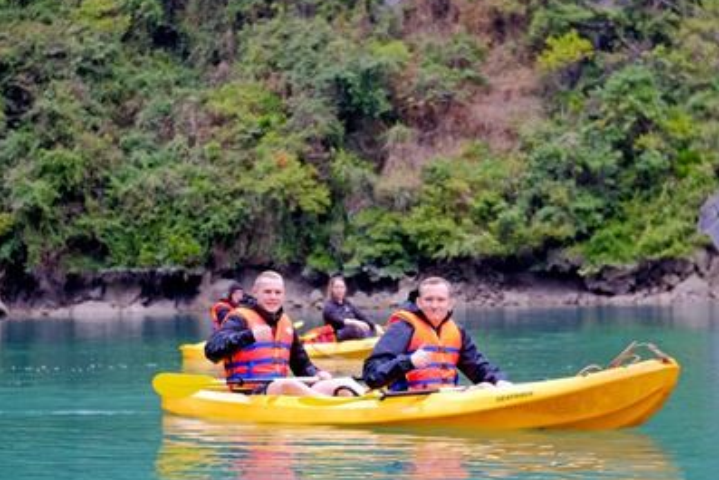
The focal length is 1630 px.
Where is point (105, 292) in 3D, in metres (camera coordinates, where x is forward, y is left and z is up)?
(44.64, 6.95, -1.44)

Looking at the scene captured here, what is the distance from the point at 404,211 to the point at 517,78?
20.3 feet

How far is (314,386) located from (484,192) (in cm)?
2855

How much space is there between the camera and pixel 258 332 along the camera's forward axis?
15483 mm

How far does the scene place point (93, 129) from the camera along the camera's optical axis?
47.1 m

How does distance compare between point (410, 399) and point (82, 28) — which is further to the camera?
point (82, 28)

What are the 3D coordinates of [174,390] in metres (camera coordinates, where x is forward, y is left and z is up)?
(17.12, 1.94, -1.58)

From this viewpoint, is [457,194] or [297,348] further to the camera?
[457,194]

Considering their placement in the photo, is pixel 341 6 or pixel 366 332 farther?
pixel 341 6

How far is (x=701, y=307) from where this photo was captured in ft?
124

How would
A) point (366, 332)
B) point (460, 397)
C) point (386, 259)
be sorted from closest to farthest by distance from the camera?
point (460, 397) < point (366, 332) < point (386, 259)

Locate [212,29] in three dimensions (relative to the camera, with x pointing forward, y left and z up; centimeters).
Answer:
(5053, 455, 651)

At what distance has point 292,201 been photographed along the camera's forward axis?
146 feet

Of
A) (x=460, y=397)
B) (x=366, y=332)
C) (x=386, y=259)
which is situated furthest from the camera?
(x=386, y=259)

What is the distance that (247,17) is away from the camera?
50.4 m

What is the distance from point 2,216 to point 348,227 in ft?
30.6

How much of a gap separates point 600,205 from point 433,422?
29055mm

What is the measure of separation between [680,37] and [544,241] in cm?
785

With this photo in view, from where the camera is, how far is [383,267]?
44.0m

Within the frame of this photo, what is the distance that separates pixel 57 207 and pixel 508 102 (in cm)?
1322

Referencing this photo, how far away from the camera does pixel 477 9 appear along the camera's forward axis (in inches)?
1930

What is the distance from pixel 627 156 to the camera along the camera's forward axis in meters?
44.2

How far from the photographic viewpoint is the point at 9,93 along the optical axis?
47.5 metres
